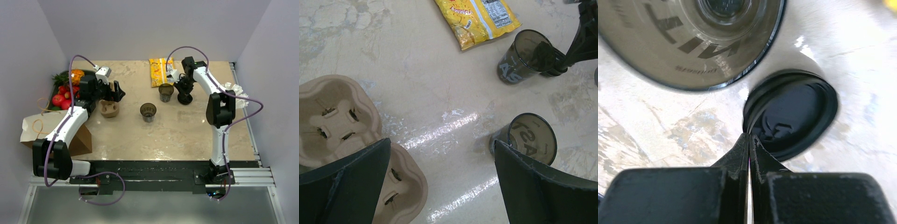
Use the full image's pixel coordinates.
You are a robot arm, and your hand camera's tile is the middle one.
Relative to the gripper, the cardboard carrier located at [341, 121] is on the left.
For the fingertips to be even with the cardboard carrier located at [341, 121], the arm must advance 9 centimeters.
